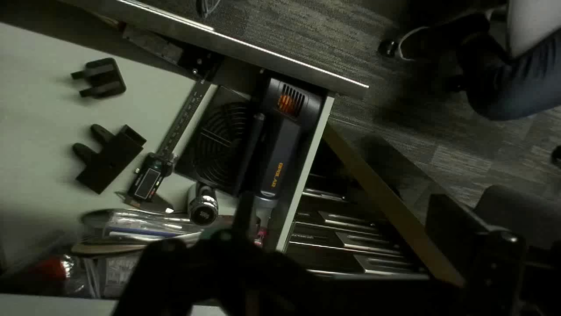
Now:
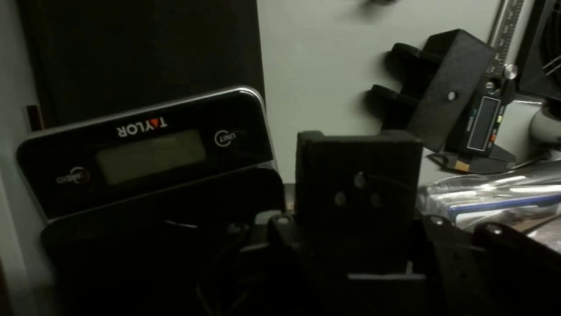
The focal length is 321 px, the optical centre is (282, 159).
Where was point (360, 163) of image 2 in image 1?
out of view
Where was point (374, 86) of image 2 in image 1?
[76, 143]
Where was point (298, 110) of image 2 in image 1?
[21, 143]
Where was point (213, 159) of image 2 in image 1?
out of view
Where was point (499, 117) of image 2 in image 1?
[158, 182]
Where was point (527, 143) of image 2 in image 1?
[184, 200]
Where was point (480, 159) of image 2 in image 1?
[148, 202]
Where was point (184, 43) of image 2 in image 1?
out of view
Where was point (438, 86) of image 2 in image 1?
[102, 158]
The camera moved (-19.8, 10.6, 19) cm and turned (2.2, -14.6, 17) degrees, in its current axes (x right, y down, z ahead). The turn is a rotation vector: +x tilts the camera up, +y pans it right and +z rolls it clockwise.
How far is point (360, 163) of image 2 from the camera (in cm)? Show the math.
Same point in image 1: out of view, so can't triangulate
Depth ≈ 12.6 cm
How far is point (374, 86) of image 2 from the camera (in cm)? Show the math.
Same point in image 1: (76, 143)
Lens distortion: small
Without the rotation = (76, 143) rotated by (-2.2, 14.6, -17) degrees = (181, 199)
Parallax in x = 181 − 374 = -193 px
Pixels from centre = 181 − 282 = -101 px
Depth = (focal length × move right − pixels from centre × move ahead) ÷ parallax = (321 × (-19.8) − (-101) × 19) ÷ (-193) = (-6355.8 − (-1919)) ÷ (-193) = -4436.8 ÷ (-193) = 23.0 cm
